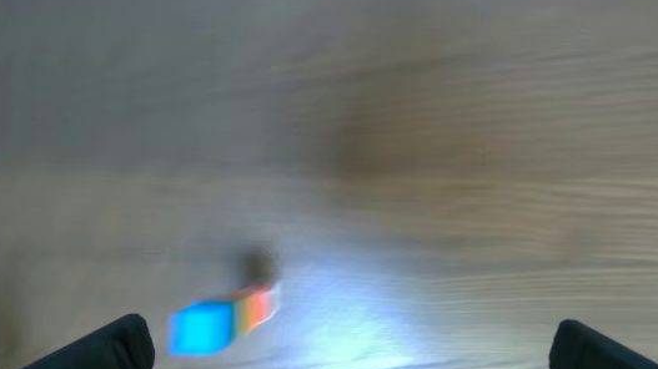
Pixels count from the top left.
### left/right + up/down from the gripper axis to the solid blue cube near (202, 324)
Left: 9.2 cm, then down: 10.4 cm.

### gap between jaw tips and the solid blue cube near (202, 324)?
18.0 cm.

